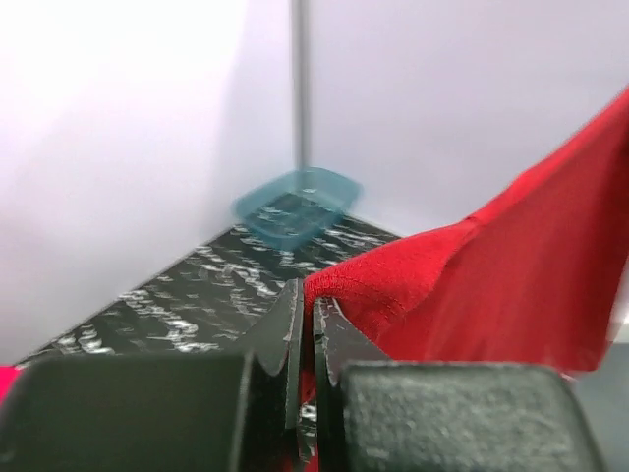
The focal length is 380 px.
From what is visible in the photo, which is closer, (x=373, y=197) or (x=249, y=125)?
(x=249, y=125)

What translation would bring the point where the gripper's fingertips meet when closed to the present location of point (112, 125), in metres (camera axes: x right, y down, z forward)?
(-0.385, -0.237, 0.574)

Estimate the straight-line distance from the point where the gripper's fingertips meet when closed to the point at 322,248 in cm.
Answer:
88.9

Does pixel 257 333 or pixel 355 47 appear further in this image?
pixel 355 47

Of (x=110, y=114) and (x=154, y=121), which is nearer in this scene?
(x=110, y=114)

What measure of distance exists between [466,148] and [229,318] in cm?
67.3

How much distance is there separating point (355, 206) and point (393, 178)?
0.526 ft

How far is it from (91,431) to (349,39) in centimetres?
105.4

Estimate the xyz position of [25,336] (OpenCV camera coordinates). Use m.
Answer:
(-0.576, 0.192, 0.750)

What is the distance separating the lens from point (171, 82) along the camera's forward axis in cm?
78.7

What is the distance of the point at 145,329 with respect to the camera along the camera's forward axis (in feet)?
2.699

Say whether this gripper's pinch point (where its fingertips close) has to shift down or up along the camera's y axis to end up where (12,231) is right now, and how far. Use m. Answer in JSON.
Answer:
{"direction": "up", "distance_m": 0.033}

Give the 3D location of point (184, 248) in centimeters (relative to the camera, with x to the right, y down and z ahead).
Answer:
(-34.7, 2.3, 100.7)

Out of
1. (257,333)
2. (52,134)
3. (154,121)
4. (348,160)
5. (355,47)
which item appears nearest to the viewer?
(257,333)

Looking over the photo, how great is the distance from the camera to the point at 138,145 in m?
0.782

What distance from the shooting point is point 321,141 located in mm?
1165

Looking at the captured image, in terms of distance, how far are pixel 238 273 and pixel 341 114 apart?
524 mm

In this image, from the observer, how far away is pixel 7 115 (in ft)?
1.928

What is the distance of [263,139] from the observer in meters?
1.086

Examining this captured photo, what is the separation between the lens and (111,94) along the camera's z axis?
0.700 meters

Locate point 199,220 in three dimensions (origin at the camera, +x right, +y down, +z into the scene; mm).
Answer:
(-309, -50, 1011)

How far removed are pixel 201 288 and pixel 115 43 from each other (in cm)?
53.4

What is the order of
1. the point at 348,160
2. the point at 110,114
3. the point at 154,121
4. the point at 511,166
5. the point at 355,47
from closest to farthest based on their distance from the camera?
the point at 110,114 < the point at 154,121 < the point at 511,166 < the point at 355,47 < the point at 348,160

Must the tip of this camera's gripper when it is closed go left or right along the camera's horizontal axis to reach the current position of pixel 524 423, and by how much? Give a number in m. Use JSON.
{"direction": "right", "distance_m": 0.018}

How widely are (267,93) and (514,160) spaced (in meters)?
0.635

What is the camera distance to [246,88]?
3.137ft

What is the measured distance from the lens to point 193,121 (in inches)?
34.17
